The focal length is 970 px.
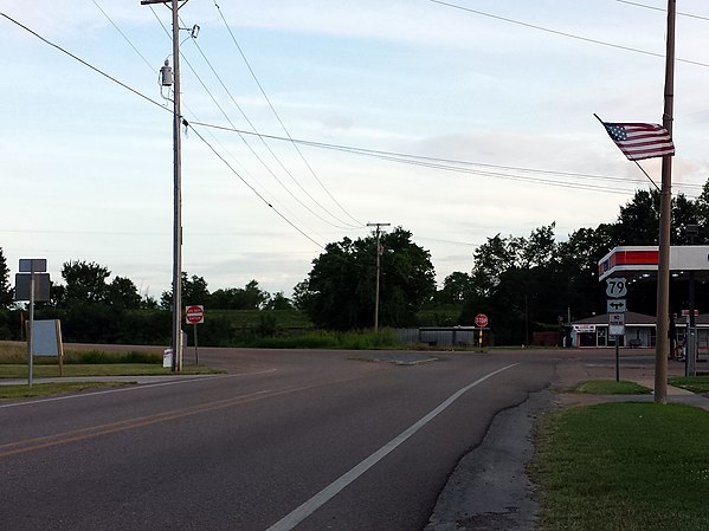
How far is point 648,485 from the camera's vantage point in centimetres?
979

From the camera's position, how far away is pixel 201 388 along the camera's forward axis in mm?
24971

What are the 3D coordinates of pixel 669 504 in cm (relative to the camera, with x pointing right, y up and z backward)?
(281, -214, -869)

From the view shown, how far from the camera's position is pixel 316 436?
14.4m

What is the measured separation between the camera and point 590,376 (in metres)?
35.2

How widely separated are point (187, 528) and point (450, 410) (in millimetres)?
12197

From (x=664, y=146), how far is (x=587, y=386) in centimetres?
1009

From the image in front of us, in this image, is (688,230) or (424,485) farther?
(688,230)

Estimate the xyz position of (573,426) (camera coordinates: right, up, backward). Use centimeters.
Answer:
(373, -274, -1659)

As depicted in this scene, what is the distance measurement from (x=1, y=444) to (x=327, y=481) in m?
4.96

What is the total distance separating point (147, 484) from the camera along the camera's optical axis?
1001 centimetres

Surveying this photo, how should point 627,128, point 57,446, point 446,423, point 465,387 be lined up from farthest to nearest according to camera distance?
point 465,387 > point 627,128 > point 446,423 > point 57,446

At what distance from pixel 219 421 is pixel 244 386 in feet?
32.7

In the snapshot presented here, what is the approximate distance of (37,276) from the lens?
24.9m

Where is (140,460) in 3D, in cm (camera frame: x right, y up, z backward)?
(-255, -232, -1159)

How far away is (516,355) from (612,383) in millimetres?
32072

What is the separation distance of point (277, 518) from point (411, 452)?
4.93 meters

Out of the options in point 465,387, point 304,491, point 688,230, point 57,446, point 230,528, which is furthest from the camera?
point 688,230

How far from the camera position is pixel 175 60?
36442 millimetres

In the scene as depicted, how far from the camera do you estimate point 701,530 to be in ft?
24.8

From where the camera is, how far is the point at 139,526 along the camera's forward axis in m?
8.02

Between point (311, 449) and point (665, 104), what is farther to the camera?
point (665, 104)
